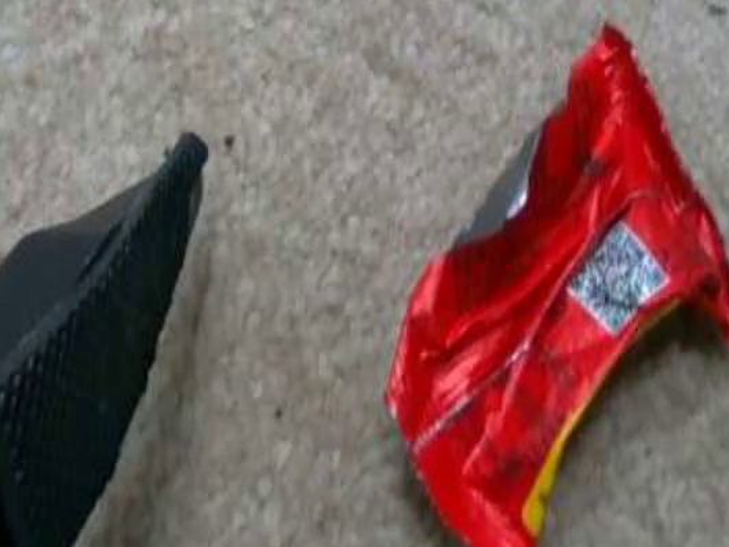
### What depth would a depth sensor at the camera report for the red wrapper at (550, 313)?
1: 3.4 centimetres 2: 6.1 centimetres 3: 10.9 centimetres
3: 10.9 centimetres

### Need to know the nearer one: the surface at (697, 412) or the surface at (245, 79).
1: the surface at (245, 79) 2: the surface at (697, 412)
2: the surface at (697, 412)

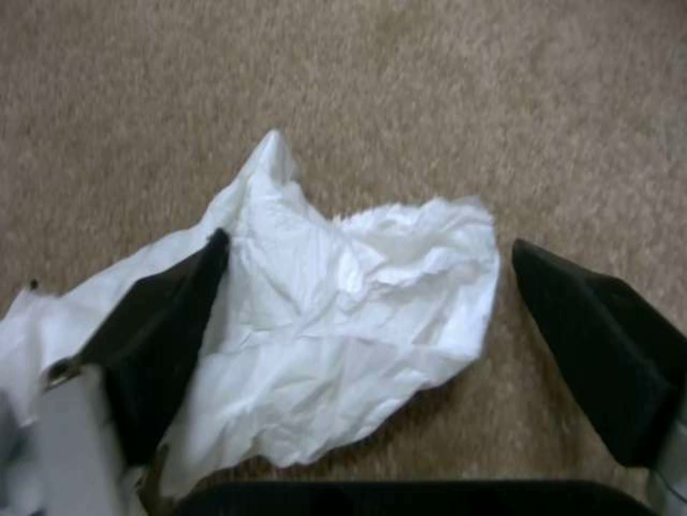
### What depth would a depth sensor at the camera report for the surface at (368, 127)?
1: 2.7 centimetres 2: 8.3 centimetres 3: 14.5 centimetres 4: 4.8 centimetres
3: 14.5 centimetres

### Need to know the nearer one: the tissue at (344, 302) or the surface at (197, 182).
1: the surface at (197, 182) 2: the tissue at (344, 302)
2: the tissue at (344, 302)

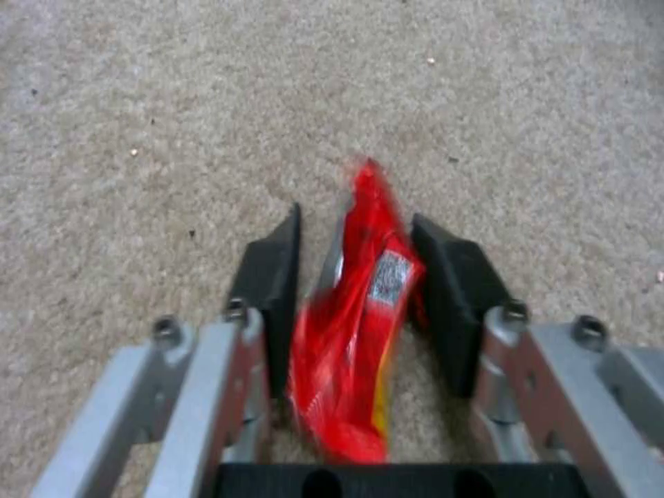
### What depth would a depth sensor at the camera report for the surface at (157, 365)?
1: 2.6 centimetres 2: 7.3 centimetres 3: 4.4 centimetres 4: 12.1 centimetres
2: 7.3 centimetres

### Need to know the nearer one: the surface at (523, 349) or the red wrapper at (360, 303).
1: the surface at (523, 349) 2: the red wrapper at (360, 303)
1: the surface at (523, 349)

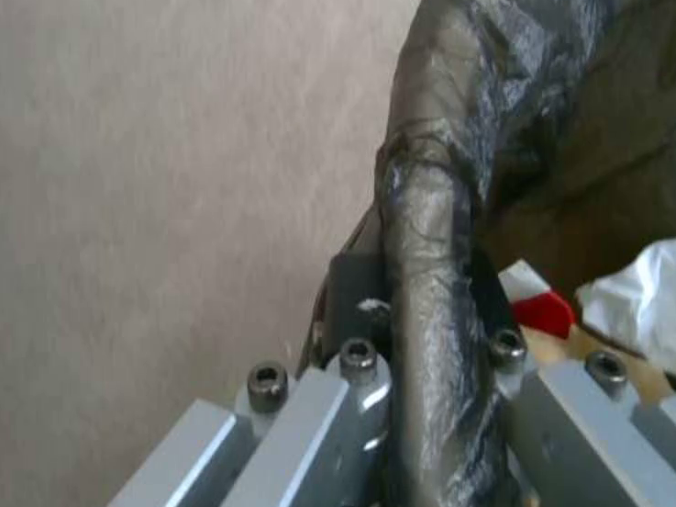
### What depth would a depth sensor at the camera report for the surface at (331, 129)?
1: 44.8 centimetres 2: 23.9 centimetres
1: 44.8 centimetres

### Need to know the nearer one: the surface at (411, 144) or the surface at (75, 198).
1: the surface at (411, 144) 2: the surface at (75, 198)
1: the surface at (411, 144)

